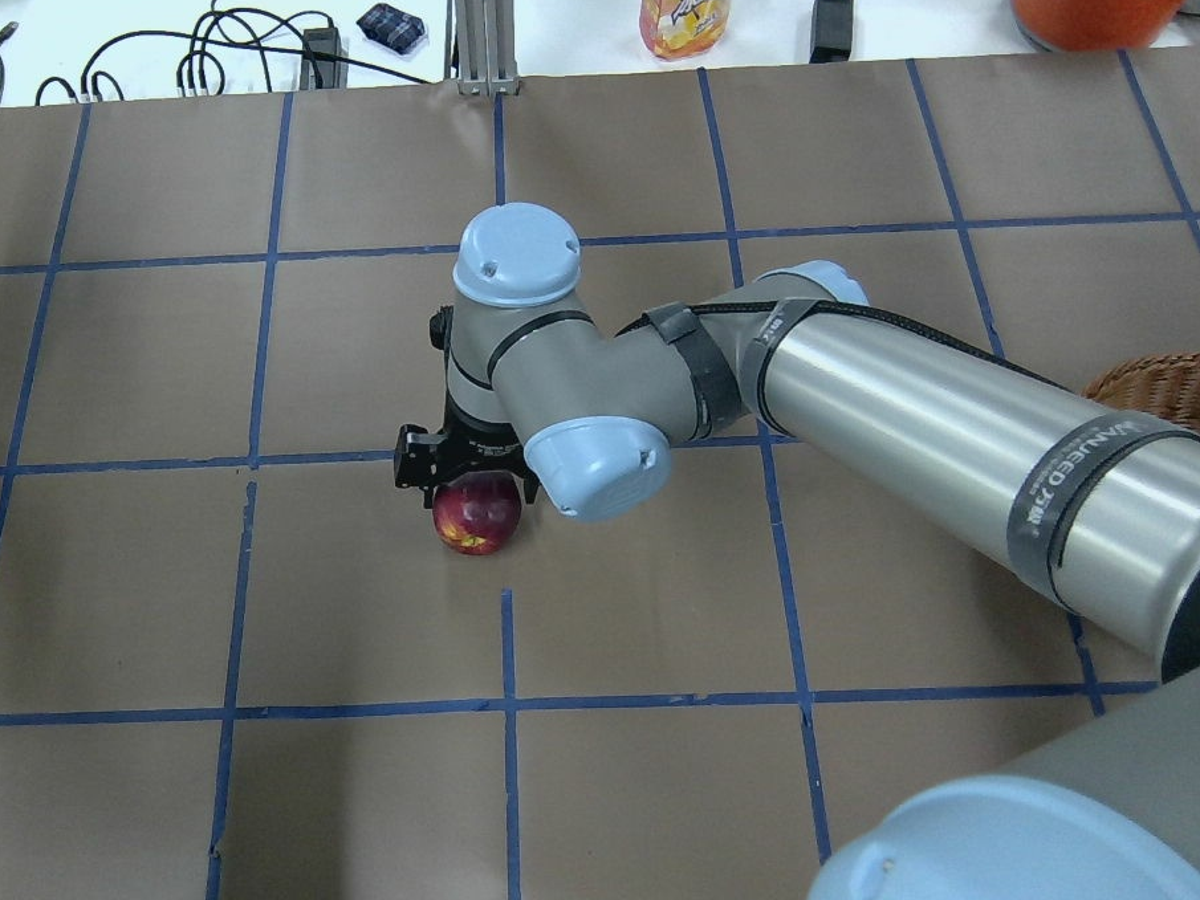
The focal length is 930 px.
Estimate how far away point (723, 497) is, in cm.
85.6
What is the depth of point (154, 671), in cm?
81.2
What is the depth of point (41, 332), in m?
0.972
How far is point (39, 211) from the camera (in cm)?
103.9
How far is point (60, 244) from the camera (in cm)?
101.5
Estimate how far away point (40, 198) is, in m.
1.044
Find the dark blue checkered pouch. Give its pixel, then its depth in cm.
(399, 31), 120.9 cm
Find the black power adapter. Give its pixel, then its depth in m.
(333, 73), 1.161 m
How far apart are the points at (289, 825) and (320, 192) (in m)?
0.657
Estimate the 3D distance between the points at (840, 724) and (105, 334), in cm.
79.7
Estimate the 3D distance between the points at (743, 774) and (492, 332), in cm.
43.2
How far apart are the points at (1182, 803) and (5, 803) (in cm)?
94.9
